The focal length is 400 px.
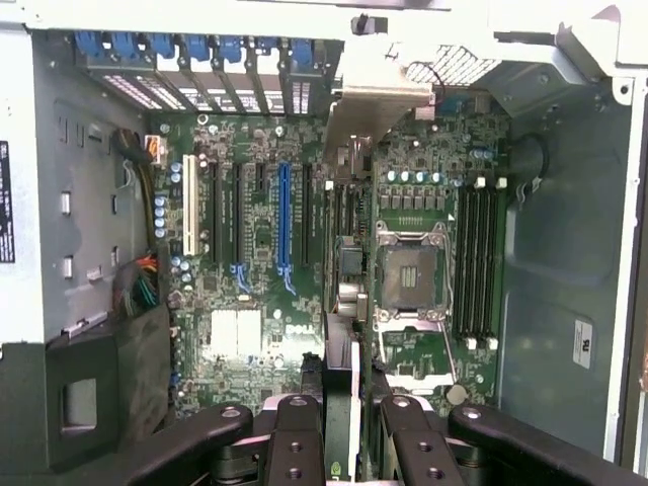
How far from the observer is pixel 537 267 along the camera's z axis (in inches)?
12.83

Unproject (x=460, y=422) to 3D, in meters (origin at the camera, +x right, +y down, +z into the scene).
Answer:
(0.033, 0.043, 0.096)

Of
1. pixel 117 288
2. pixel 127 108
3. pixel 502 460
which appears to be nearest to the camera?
pixel 502 460

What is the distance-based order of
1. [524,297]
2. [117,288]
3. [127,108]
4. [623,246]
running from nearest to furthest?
[623,246] → [117,288] → [127,108] → [524,297]

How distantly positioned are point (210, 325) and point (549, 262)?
0.291 meters

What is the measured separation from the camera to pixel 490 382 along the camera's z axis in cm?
38.5

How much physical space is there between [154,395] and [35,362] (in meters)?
0.116

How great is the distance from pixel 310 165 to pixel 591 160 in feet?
0.685

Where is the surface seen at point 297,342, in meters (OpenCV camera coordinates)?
(-0.024, 0.088, 0.370)

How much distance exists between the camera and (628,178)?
8.79 inches

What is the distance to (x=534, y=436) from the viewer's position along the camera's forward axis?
0.293 feet

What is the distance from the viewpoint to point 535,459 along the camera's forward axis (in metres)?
0.083

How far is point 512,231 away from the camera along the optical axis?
1.199 ft

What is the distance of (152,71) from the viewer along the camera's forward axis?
24.6 centimetres

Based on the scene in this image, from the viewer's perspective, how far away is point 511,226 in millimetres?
367

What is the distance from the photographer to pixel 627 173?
223mm

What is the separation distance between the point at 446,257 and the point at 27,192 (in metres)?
0.316

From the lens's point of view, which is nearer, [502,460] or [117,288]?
[502,460]

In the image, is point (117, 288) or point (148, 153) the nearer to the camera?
point (117, 288)

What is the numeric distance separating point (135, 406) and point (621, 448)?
1.024 ft

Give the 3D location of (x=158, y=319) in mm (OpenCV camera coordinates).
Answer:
(-131, 57, 315)

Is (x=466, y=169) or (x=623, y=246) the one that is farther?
(x=466, y=169)

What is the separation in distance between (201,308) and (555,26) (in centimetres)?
33.3
